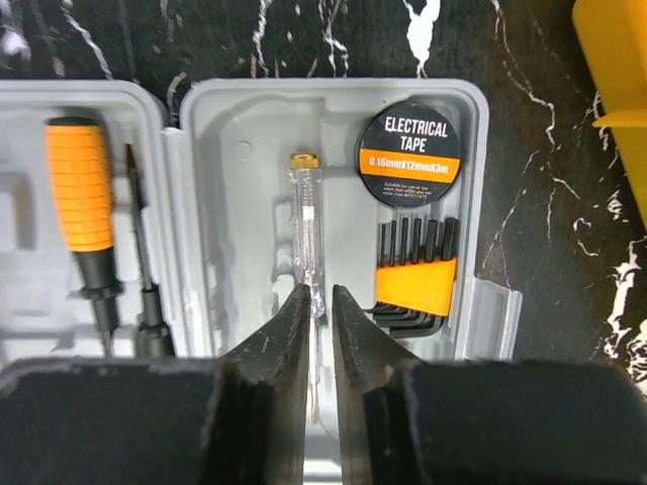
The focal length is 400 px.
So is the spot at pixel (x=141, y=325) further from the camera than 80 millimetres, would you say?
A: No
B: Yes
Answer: B
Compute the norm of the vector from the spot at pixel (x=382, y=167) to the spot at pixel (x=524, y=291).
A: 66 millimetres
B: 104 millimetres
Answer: B
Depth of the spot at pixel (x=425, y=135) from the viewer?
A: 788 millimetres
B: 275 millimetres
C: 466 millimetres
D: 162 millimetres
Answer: D
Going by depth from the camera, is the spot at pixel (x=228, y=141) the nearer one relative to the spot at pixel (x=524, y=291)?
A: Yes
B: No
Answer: A
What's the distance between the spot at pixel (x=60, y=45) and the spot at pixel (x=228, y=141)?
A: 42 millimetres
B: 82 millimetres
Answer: B
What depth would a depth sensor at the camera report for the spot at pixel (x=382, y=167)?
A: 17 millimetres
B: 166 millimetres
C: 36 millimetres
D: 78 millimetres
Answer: B
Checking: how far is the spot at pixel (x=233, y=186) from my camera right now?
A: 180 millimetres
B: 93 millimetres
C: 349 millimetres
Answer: A
